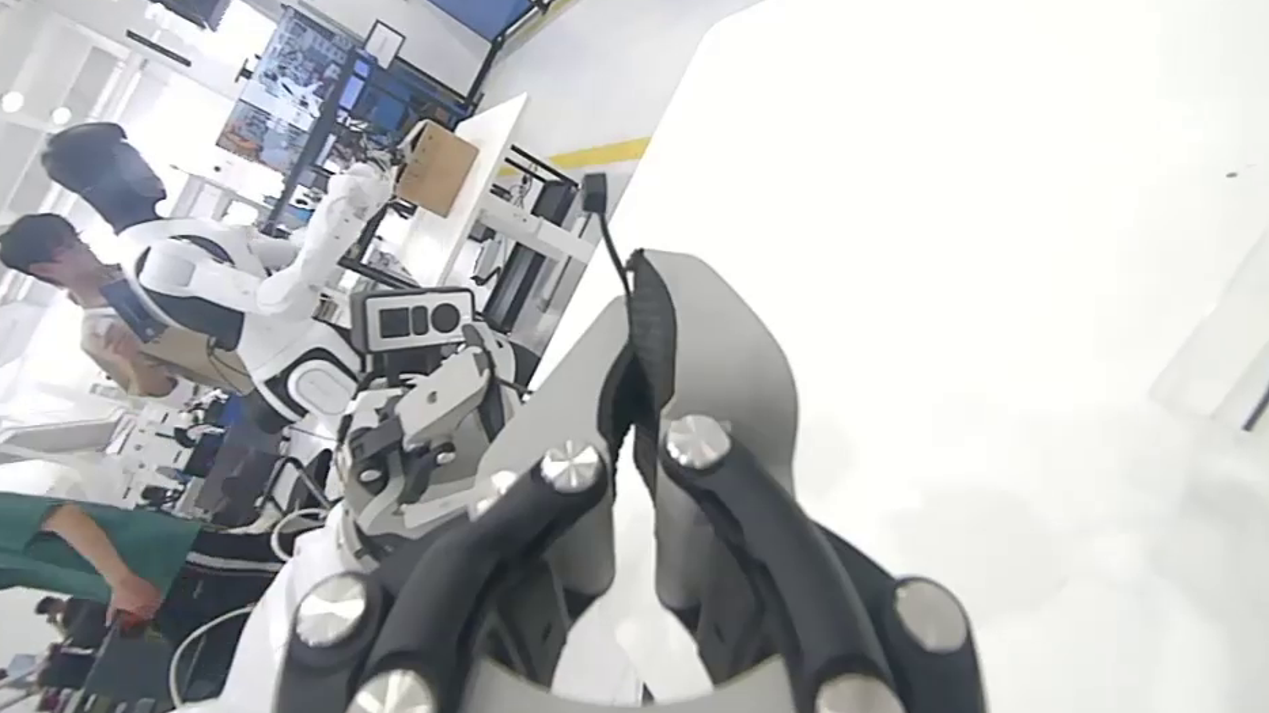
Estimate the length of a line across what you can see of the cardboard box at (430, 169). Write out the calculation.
True size: about 22.1 cm
Endpoints: (414, 202), (450, 132)
Apparent size = sqrt((450 - 414)^2 + (202 - 132)^2) = 79 px
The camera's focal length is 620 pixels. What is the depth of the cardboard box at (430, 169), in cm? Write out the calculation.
Depth = focal length * true size / apparent size = 620 * 22.1 / 79 = 173.4 cm
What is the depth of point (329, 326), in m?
1.845
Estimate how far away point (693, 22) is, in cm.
236.6
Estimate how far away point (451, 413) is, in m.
0.243
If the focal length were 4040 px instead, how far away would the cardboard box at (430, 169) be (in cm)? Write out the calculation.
Depth = focal length * true size / apparent size = 4040 * 22.1 / 79 = 1130.2 cm
